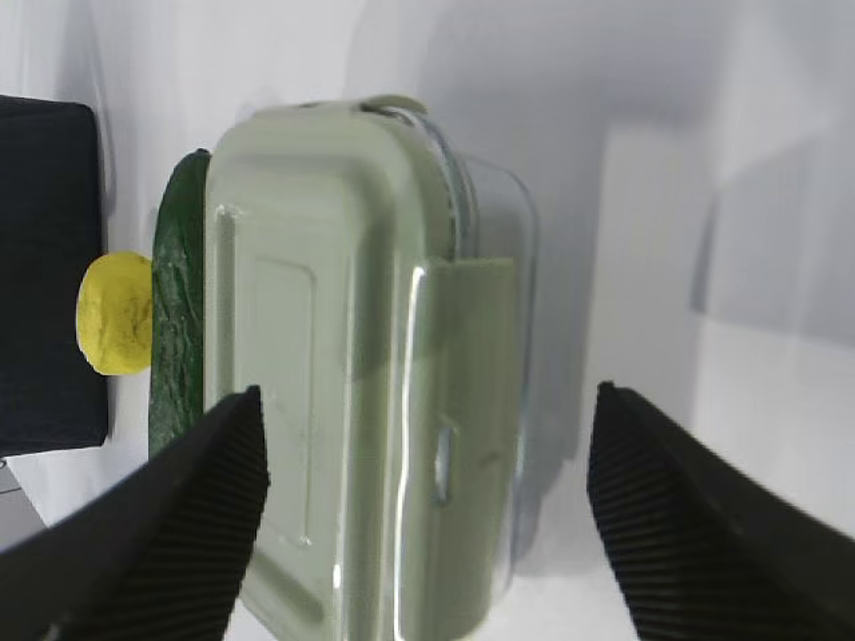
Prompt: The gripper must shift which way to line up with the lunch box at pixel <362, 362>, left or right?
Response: Left

